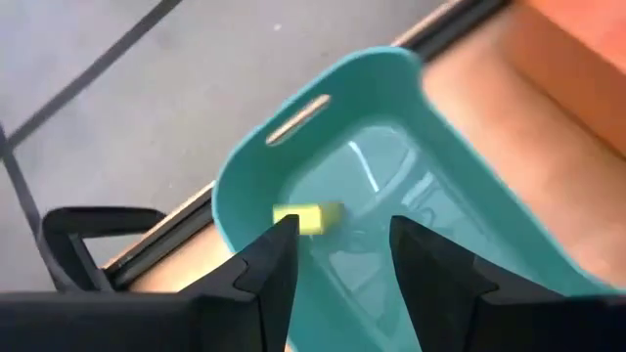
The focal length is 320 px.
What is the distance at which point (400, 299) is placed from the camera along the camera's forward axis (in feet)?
0.756

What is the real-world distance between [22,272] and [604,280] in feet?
5.547

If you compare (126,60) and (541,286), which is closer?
(541,286)

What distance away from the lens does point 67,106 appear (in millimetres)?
1260

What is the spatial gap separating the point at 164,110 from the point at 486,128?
3.792ft

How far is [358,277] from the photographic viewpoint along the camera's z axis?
239mm

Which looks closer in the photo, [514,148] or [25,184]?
[514,148]

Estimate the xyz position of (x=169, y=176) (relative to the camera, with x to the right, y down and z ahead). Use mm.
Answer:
(-524, -9, 1133)

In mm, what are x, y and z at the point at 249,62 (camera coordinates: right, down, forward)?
(-222, -396, 1069)

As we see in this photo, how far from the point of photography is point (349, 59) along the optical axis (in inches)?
6.90

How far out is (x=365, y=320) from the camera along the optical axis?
235 millimetres

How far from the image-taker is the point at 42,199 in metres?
1.248

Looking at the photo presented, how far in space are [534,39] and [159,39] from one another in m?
1.274

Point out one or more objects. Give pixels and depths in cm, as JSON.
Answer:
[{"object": "teal bin", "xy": [458, 213], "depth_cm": 22.6}]

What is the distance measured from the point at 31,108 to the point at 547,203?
6.075 feet

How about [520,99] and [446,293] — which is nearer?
[446,293]

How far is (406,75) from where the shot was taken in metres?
0.189

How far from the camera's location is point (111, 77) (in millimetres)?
1205
